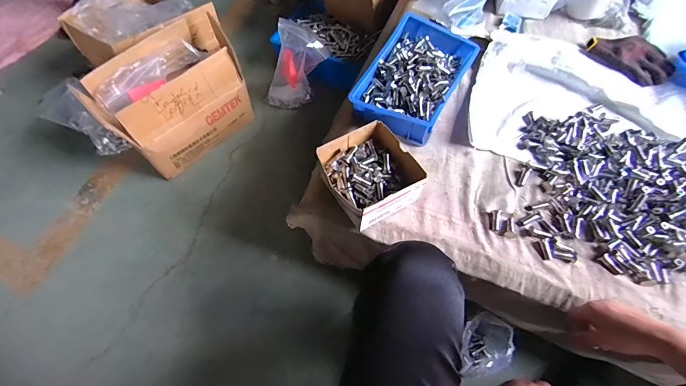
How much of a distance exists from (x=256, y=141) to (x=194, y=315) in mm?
524

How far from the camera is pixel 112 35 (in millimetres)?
1039

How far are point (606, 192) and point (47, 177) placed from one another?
1576mm

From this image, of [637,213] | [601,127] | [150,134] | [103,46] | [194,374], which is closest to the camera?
[637,213]

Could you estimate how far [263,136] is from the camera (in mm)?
1050

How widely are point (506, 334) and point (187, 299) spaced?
0.739m

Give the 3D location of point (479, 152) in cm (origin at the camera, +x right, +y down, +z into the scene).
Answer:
(27.1, -8.1, 67.1)

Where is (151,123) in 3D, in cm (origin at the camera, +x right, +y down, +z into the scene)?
(-49.9, -18.2, 85.0)

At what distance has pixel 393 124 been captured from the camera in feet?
2.187

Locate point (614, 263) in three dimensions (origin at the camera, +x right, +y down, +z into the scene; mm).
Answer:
(436, 114, 553)

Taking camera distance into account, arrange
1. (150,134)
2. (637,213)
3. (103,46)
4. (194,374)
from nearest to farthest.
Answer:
(637,213) < (194,374) < (150,134) < (103,46)

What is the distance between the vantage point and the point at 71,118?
3.362ft

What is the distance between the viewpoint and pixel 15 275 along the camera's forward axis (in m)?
0.870

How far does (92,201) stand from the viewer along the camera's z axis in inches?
39.15

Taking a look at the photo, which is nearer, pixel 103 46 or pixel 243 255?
pixel 243 255

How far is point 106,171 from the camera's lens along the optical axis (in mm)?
1058

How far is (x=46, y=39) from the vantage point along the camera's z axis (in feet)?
4.387

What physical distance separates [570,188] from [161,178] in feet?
3.480

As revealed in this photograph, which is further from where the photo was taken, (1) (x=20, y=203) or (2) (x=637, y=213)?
(1) (x=20, y=203)

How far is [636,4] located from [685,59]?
8.36 inches

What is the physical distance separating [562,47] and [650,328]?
63.9 cm

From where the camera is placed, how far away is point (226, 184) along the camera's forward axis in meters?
0.977

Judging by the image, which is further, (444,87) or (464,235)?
(444,87)
